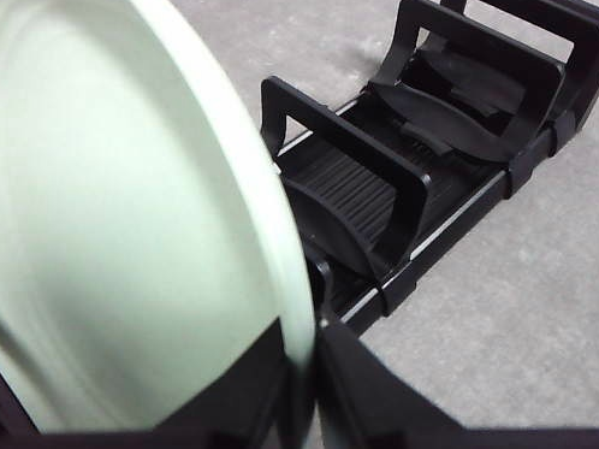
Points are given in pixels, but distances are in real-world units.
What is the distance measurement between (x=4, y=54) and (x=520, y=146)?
0.877 ft

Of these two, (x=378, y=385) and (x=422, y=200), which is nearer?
(x=378, y=385)

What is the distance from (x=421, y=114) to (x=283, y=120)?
0.335 ft

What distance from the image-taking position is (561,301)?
282mm

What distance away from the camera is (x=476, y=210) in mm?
306

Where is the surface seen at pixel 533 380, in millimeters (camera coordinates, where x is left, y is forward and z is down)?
(-110, 258, 73)

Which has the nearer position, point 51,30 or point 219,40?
point 51,30

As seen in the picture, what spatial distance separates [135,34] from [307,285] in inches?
2.90

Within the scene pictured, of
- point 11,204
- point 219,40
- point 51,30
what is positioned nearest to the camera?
point 51,30

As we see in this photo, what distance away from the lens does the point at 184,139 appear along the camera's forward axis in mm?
138

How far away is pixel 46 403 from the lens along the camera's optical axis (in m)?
0.207

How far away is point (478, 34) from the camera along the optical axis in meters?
0.309

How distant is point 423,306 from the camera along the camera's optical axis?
28.4 centimetres

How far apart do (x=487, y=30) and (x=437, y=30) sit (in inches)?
1.26

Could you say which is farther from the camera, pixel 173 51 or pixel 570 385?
pixel 570 385

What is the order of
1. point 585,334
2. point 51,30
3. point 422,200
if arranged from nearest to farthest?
point 51,30, point 422,200, point 585,334

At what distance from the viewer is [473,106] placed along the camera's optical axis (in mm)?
351

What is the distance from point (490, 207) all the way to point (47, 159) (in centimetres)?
23.9

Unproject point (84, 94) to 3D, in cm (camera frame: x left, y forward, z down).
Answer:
(6.0, 15.3, -3.6)

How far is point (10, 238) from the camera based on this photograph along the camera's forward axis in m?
0.199

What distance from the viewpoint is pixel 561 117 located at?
1.100ft

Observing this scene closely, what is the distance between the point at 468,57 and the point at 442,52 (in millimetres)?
20

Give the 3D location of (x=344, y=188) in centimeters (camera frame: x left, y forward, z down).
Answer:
(-2.6, 31.5, -2.1)
